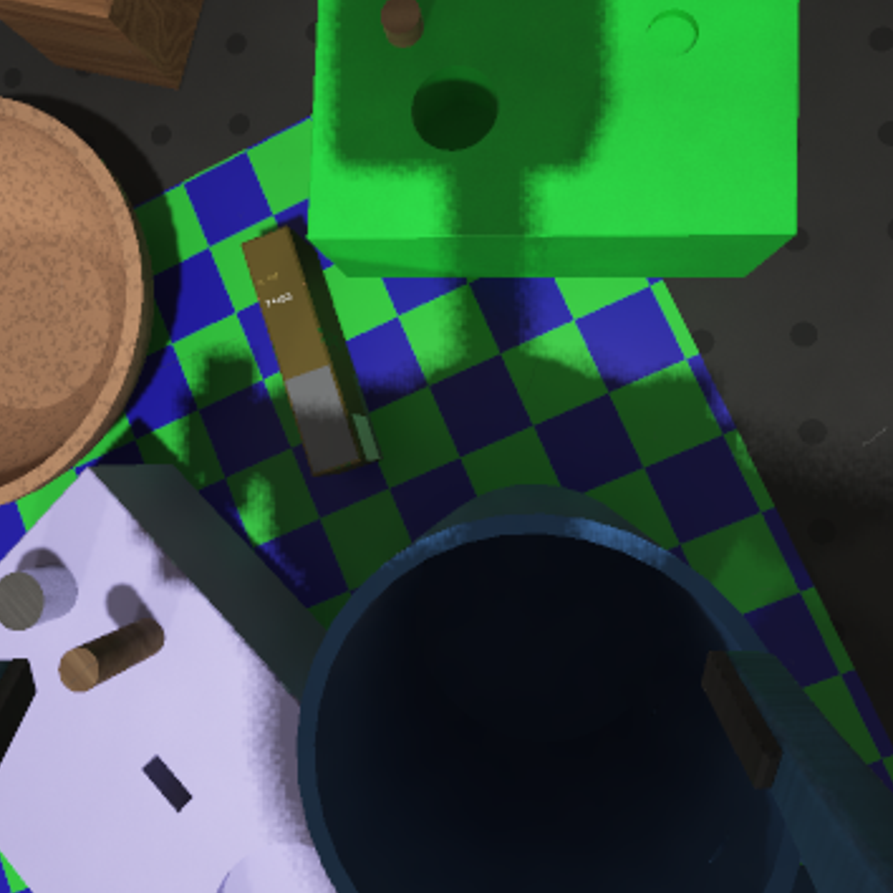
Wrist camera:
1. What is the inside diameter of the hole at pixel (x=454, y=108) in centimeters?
2.2
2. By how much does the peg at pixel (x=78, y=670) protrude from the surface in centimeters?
3.0
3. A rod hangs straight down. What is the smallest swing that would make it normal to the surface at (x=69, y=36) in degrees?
90
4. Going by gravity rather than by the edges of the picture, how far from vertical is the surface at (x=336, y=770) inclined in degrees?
0
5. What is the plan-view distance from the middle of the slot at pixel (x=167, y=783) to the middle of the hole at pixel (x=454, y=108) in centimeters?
18.2
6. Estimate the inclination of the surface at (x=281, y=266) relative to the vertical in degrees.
89
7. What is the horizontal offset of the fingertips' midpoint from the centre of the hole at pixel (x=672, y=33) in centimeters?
13.5
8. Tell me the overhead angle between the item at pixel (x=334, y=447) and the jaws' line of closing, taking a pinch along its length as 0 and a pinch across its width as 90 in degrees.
72
